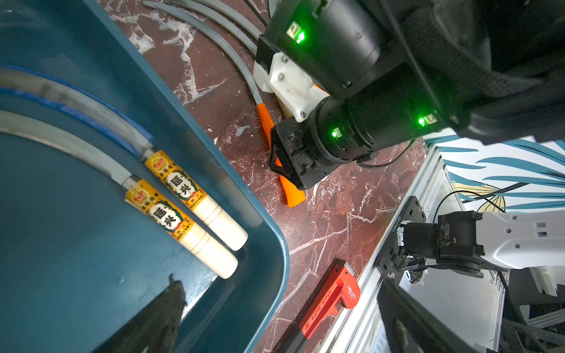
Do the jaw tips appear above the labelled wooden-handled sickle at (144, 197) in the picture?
No.

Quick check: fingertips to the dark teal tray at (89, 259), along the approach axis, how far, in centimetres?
Around 6.0cm forward.

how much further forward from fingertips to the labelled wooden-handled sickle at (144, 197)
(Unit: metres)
Close to 0.091m.

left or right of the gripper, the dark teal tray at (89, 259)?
Going by the photo, left.

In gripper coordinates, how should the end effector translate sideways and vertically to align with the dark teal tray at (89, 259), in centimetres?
You'd move 16.7cm left and 5.0cm down.

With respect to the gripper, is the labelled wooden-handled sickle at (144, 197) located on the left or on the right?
Left for the labelled wooden-handled sickle at (144, 197).

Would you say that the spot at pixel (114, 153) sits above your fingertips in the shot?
Yes.

